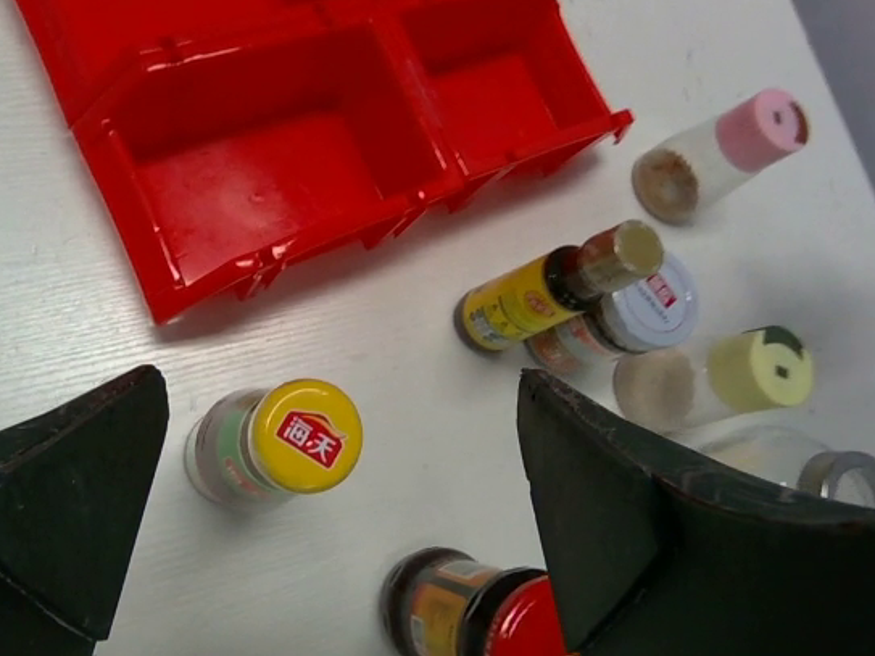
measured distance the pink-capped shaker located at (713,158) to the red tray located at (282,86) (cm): 29.8
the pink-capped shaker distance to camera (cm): 43.5
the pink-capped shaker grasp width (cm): 5.0
